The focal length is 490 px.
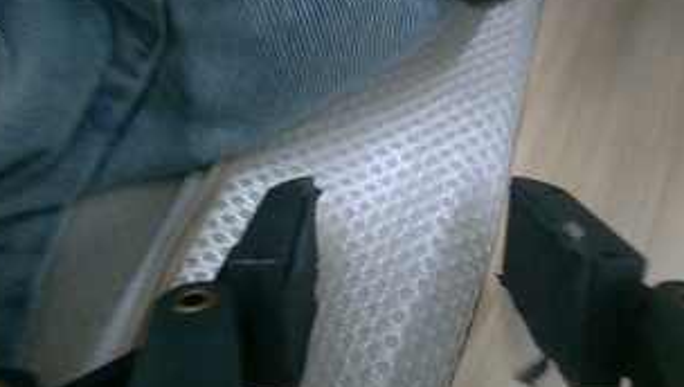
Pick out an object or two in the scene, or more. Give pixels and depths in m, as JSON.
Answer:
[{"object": "denim", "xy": [122, 37], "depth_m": 0.111}]

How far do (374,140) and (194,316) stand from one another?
0.07m

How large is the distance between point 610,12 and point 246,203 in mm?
123

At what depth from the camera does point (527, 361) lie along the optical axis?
3.93 inches

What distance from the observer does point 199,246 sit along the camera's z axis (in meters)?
0.10

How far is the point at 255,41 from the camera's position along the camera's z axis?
4.27 inches

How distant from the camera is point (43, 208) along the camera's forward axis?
0.386 ft

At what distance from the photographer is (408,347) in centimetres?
10.6

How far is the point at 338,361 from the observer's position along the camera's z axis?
0.10 meters

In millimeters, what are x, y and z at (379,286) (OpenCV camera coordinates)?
(8, 20, 107)

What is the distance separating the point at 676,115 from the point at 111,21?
14.4cm

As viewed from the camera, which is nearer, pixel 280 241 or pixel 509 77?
pixel 280 241

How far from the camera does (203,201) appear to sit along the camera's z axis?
10.7 centimetres

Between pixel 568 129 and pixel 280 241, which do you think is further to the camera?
pixel 568 129

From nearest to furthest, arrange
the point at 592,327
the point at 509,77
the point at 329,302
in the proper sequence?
the point at 592,327 < the point at 329,302 < the point at 509,77

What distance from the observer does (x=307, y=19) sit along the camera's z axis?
0.352 ft

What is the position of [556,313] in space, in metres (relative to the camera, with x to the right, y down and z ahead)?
(0.034, 0.019, 0.075)
